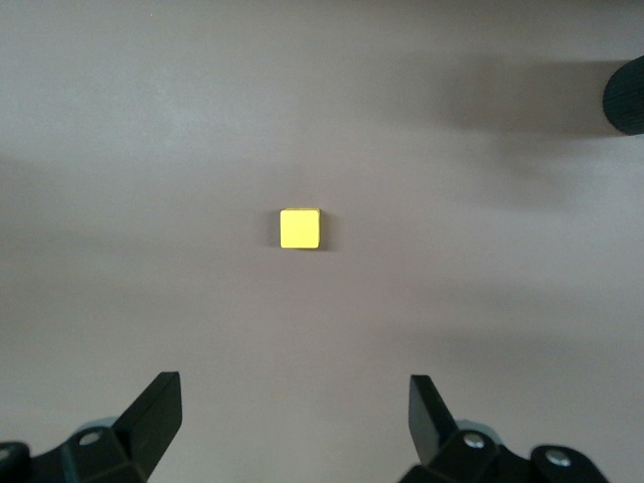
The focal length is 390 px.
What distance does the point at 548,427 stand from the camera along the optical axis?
57.4 cm

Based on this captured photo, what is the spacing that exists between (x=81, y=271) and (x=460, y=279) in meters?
0.562

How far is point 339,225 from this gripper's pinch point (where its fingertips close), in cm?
39.7

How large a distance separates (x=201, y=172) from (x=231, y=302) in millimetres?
193

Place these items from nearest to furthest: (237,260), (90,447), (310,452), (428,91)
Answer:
(90,447)
(428,91)
(237,260)
(310,452)

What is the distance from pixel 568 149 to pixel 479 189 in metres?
0.126

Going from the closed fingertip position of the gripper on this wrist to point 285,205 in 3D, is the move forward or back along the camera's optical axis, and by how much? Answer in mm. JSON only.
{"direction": "forward", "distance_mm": 388}

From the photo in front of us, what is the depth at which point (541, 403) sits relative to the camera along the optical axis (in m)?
0.569

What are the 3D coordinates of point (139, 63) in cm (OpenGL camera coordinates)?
(-25.7, 24.9, -53.5)

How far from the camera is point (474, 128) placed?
1.709ft

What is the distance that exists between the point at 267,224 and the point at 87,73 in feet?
1.080

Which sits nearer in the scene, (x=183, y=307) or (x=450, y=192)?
(x=450, y=192)

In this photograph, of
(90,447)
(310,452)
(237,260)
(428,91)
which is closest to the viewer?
(90,447)

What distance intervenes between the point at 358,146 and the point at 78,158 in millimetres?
404

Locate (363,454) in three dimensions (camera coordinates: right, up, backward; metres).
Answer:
(0.061, -0.327, -0.598)

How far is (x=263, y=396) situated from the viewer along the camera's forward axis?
59.5cm

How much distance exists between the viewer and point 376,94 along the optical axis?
522mm

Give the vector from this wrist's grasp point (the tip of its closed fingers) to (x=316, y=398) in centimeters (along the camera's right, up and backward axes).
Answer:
(-0.2, -17.7, -42.6)

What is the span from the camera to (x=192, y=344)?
59.0cm

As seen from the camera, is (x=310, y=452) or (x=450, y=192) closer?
(x=450, y=192)

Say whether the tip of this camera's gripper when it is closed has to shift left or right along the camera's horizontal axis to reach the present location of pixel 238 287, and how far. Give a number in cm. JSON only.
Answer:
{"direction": "left", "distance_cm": 11.5}

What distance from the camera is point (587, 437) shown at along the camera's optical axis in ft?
1.877

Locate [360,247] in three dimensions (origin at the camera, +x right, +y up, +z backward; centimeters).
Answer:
(5.1, -0.6, -55.3)

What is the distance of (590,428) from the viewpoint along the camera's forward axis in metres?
0.570

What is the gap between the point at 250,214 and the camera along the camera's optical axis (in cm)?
55.6

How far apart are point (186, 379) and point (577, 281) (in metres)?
0.591

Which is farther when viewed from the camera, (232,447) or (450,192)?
(232,447)
